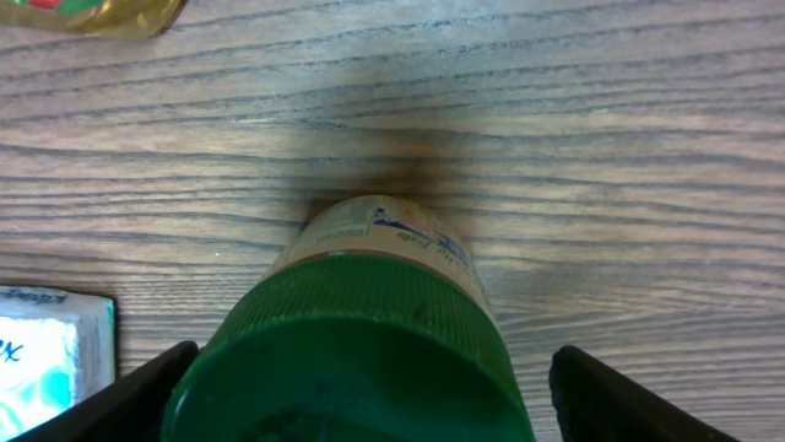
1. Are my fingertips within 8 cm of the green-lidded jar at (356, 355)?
Yes
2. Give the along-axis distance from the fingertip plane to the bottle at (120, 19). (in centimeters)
5.1 cm along the approach axis.
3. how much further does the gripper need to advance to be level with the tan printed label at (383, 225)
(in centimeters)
Roughly 2.2 cm ahead of the tips.
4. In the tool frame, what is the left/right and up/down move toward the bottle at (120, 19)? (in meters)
In the tool frame, pointing the fingers straight at the bottle at (120, 19) calls for a shift of 0.076 m to the left and 0.076 m up.
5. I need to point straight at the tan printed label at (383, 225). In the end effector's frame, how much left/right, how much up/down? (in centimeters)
The sideways and vertical offset from the gripper's axis to the tan printed label at (383, 225) is 0.1 cm to the left and 2.6 cm up.
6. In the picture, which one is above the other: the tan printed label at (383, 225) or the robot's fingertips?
The tan printed label at (383, 225) appears above the robot's fingertips in the picture.
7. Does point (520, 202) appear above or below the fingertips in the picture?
In the picture, point (520, 202) is above the fingertips.
